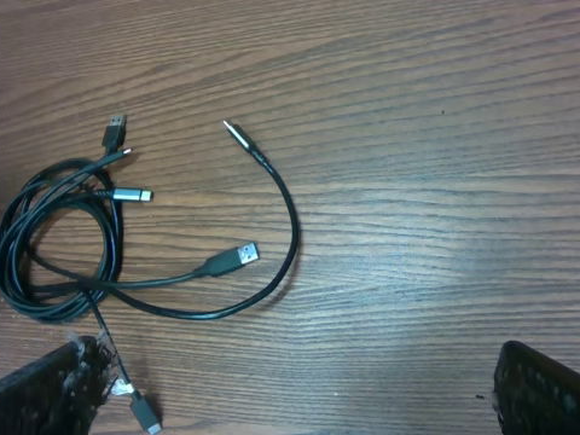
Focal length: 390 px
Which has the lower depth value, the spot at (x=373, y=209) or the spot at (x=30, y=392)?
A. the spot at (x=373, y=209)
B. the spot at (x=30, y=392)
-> B
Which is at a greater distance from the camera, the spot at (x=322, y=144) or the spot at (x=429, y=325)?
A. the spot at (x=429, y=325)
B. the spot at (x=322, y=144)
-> B
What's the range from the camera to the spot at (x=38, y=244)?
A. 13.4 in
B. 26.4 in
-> A
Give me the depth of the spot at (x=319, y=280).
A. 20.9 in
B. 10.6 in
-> B
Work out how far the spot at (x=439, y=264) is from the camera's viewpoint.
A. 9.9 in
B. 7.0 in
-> A
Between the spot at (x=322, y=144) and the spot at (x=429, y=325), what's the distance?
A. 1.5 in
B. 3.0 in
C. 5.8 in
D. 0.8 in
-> C
